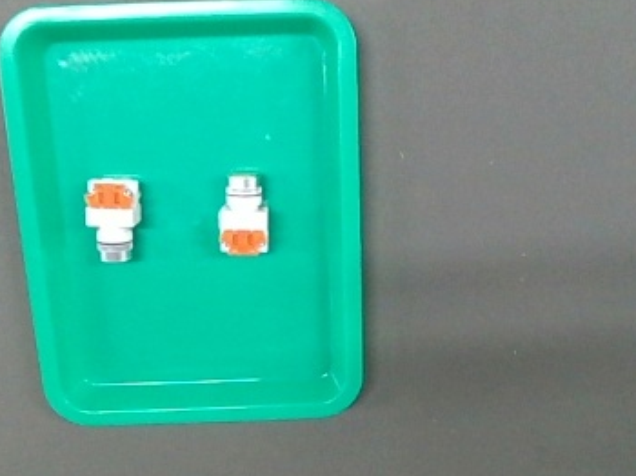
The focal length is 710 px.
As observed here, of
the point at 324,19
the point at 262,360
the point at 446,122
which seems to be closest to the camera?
the point at 324,19

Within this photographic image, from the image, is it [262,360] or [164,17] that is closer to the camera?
[164,17]

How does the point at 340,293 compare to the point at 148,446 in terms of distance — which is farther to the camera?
the point at 148,446

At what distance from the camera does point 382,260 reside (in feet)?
1.922

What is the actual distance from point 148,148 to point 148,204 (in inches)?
1.78

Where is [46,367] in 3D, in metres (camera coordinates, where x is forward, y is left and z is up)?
(0.572, 0.223, -0.107)

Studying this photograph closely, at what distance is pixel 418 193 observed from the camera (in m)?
0.575

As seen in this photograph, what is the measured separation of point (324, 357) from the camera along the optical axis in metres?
0.600

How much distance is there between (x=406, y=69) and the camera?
0.555m

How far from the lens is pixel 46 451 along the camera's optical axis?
61.7 cm

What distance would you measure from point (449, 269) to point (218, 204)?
198mm

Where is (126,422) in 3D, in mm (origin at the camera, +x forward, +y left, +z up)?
(585, 161, -155)

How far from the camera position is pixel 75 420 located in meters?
0.582

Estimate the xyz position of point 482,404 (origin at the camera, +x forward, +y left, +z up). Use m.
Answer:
(0.614, -0.145, -0.147)

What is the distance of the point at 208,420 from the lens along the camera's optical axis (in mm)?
587

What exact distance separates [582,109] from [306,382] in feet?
1.041

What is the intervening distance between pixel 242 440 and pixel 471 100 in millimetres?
349

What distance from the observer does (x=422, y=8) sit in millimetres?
546

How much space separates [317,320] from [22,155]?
26.6 centimetres

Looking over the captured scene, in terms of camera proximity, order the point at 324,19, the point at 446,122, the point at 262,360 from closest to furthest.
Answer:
the point at 324,19, the point at 446,122, the point at 262,360

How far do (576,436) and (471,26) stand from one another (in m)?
0.367

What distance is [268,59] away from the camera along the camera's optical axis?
1.804 feet

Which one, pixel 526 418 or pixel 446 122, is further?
pixel 526 418
